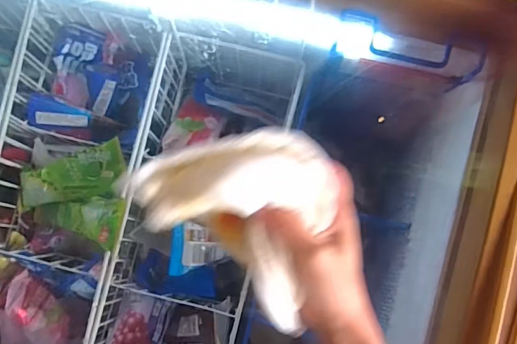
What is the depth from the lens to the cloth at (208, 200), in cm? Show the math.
Opposite edges: (121, 186), (302, 328)
True size parallel to the image plane ≈ 17.0 cm
Apparent size = √((302 - 121)² + (328 - 186)²) = 230 px
Focal length ≈ 450 px
Depth = focal length · true size / apparent size = 450 · 17.0 / 230 = 33.3 cm
